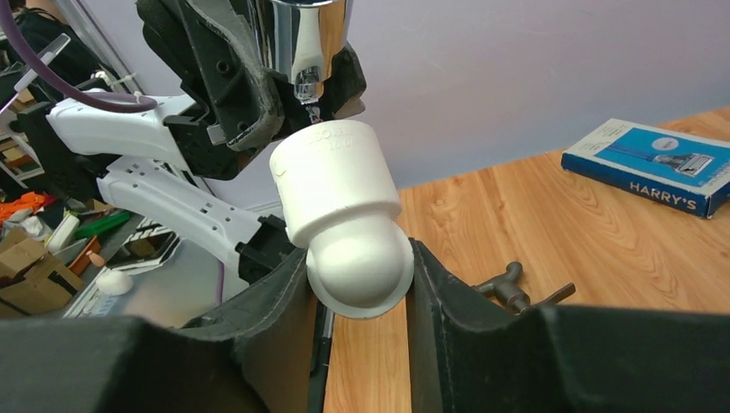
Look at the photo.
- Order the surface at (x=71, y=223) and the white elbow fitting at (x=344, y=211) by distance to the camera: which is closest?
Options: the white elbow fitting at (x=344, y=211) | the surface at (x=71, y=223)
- the white elbow fitting at (x=344, y=211)
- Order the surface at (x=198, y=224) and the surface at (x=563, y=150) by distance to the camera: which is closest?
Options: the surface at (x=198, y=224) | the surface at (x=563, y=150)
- the surface at (x=198, y=224)
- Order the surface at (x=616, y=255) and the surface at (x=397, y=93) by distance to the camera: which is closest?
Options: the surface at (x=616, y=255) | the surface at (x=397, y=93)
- the surface at (x=616, y=255)
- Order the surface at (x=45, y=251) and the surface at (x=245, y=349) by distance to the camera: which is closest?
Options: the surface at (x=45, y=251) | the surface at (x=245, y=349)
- the surface at (x=245, y=349)
